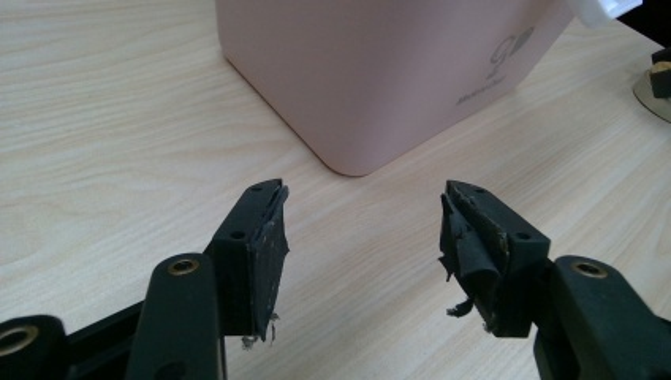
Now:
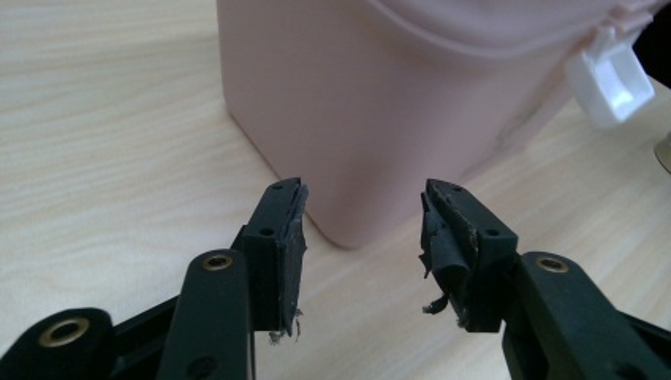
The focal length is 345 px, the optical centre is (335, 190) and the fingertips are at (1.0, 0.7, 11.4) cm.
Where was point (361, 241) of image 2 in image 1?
[363, 171]
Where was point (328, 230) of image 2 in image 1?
[329, 161]
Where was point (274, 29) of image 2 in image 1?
out of view
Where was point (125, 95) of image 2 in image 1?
[120, 42]
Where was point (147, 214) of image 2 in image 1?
[150, 148]
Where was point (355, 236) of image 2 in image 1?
[356, 167]
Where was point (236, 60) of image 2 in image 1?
out of view
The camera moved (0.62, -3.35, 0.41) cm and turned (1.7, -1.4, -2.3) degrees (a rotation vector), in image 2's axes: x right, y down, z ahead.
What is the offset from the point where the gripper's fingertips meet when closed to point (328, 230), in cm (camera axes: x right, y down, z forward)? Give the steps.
In image 1: (329, 161)
Lens distortion: small
Corrected for the turn = (329, 161) rotated by (-1.7, 1.4, 2.3) degrees = (338, 171)
Shift in y = 171 - 230 = -59 px
Pixels from centre = 171 - 190 = -19 px
Depth = (focal length * move down - pixels from centre * move ahead) / shift = (345 * (-3.35) - (-19) * 0.41) / (-59) = (-1155.75 - (-7.79)) / (-59) = -1147.96 / (-59) = 19.5 cm
Right of the camera = (x - centre x) * depth / focal length = (328 - 335) * 19.5 / 345 = -0.4 cm
Down from the camera = (y - centre y) * depth / focal length = (230 - 190) * 19.5 / 345 = 2.3 cm
From the fingertips = (right, down, depth) - fingertips = (-0.4, 2.3, 19.5) - (1.0, 0.7, 11.4) = (-1.4, 1.6, 8.1) cm
Between the fingers? no
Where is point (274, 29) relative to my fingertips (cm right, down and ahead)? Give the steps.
In image 1: out of view, so can't triangulate
Estimated depth: about 14.8 cm
Right of the camera = (x - centre x) * depth / focal length = (274 - 335) * 14.8 / 345 = -2.6 cm
Down from the camera = (y - centre y) * depth / focal length = (29 - 190) * 14.8 / 345 = -6.9 cm
From the fingertips = (right, down, depth) - fingertips = (-2.6, -6.9, 14.8) - (1.0, 0.7, 11.4) = (-3.6, -7.6, 3.4) cm
Between the fingers? no
